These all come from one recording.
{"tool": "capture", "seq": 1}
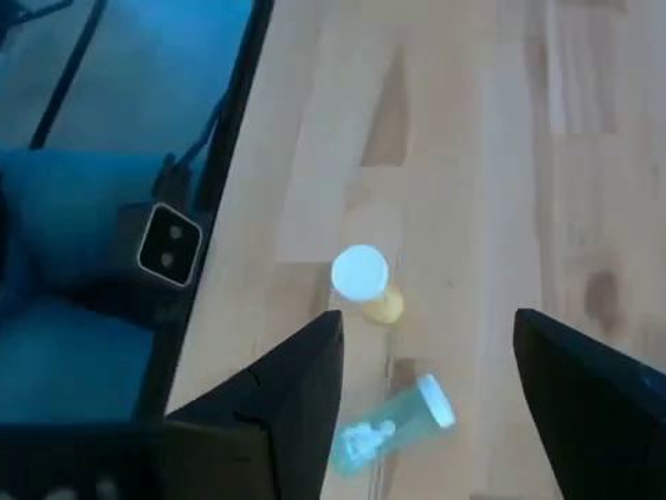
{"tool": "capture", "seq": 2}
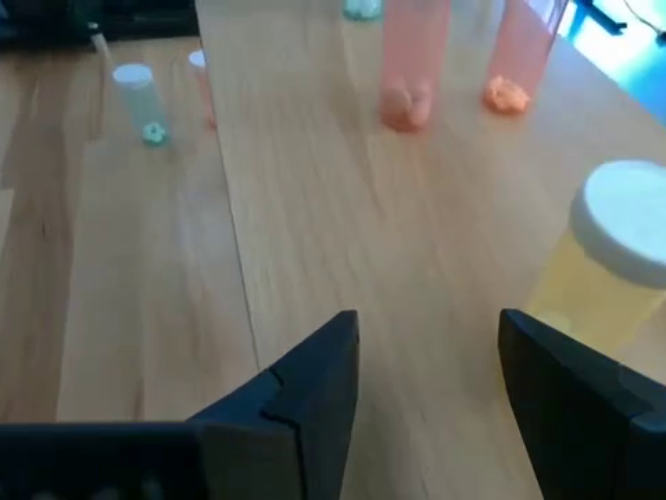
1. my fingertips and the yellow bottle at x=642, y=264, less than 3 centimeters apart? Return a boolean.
false
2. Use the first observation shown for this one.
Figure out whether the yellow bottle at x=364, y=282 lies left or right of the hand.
left
